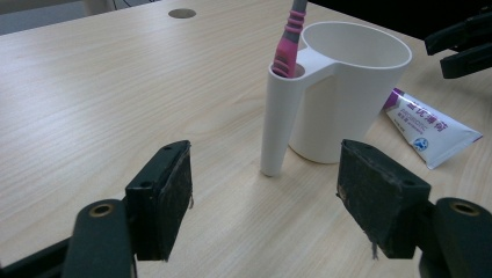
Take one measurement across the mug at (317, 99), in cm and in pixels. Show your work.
Actual size: about 14.0 cm
Endpoints: (271, 175), (363, 25)
Apparent size = sqrt((363 - 271)^2 + (175 - 25)^2) = 176 px
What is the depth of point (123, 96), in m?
0.275
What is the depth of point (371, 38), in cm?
19.6
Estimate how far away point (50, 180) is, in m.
0.191
